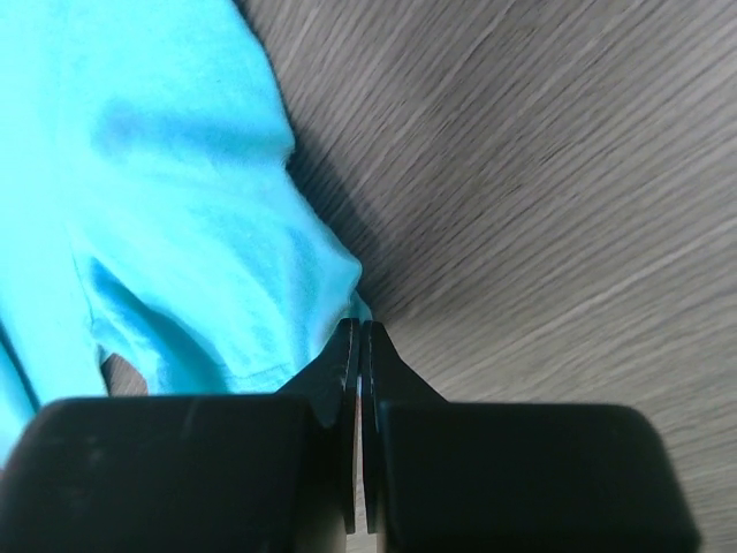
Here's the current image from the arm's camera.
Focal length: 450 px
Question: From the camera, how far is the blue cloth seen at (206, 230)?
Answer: ~6.2 in.

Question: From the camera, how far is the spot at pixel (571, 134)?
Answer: ~4.1 in.

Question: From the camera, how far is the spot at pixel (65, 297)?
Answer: ~8.9 in.

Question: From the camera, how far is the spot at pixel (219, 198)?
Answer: ~5.9 in.

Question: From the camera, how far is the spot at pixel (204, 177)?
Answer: ~5.7 in.

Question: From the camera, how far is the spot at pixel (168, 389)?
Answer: ~7.6 in.

